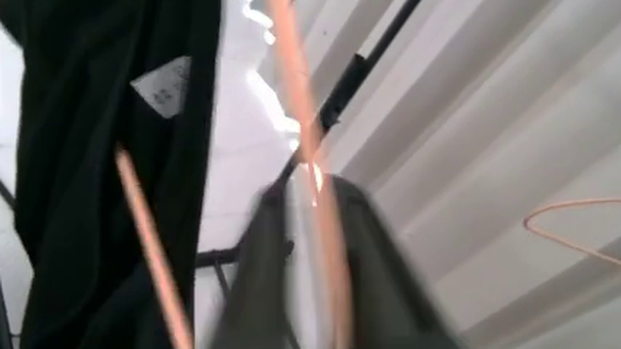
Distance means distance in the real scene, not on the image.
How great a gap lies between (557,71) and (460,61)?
0.839 feet

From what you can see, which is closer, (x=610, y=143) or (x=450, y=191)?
(x=610, y=143)

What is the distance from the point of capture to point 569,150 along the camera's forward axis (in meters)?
1.01

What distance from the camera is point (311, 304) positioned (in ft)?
4.39

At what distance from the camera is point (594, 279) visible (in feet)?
3.17

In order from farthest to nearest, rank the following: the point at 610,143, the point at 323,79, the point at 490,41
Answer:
the point at 323,79
the point at 490,41
the point at 610,143

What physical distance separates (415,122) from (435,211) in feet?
0.90

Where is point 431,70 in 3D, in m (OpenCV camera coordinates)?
(0.316, -0.275, 1.298)

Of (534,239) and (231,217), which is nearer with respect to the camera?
(534,239)

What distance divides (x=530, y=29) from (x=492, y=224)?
0.45 m

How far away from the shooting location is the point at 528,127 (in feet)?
3.58

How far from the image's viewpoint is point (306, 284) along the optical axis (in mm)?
1376

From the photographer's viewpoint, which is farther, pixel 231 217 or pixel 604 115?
pixel 231 217

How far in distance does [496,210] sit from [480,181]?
3.23 inches

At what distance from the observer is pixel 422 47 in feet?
4.26

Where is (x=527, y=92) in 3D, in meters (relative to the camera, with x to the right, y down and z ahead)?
(0.486, -0.184, 1.114)

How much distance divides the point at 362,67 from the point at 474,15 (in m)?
0.47

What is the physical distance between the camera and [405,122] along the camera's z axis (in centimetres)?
140.5

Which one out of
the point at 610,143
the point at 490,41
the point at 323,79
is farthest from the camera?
the point at 323,79

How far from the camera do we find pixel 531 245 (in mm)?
1068

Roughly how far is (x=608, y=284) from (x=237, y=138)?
1127 millimetres

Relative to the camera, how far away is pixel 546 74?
3.557 ft

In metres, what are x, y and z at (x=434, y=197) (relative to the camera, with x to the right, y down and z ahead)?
(0.329, 0.062, 1.298)
